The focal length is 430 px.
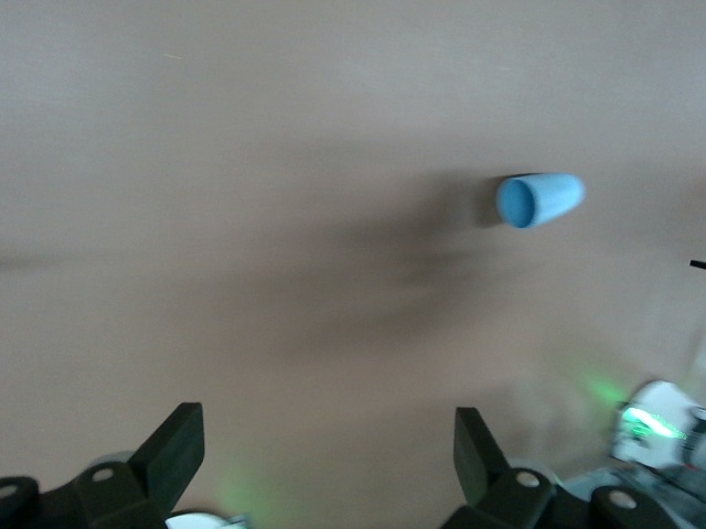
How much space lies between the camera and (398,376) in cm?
71.1

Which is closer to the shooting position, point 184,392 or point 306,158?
point 306,158

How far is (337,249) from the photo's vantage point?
1.952ft

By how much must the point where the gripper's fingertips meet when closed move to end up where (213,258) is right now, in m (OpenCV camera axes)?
(-0.170, -0.076, 0.374)

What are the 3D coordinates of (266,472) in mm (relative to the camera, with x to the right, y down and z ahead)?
(-144, 324, 678)

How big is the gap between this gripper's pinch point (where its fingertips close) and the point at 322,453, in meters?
0.597

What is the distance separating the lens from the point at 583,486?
1013mm

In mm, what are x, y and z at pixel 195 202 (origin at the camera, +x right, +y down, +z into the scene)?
(-192, -80, 509)

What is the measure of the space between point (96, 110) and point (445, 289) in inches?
20.47

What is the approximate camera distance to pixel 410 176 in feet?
1.967

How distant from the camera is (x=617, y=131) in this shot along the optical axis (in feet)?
2.328

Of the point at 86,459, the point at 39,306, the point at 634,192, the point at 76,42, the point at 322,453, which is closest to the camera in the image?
the point at 76,42

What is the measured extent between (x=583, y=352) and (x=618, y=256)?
20.7cm

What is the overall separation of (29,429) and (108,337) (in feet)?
0.495

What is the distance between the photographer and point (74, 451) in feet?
1.819

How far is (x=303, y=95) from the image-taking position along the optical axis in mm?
513

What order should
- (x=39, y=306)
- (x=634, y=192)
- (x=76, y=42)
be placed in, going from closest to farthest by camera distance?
(x=76, y=42)
(x=39, y=306)
(x=634, y=192)

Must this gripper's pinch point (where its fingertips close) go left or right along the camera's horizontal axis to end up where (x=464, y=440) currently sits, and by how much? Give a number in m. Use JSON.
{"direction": "right", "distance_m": 0.045}

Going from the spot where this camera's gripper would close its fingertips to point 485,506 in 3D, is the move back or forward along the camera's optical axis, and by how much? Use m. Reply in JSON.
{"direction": "back", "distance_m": 0.066}

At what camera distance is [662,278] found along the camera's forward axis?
2.903ft

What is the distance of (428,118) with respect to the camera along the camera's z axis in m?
0.580

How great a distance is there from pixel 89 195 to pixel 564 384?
35.26 inches

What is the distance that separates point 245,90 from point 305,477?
23.55 inches

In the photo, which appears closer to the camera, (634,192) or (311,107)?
(311,107)

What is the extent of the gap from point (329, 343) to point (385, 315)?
0.096 m

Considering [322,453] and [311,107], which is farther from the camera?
[322,453]

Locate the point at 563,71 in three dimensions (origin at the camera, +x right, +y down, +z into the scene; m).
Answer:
(0.308, -0.296, 0.632)
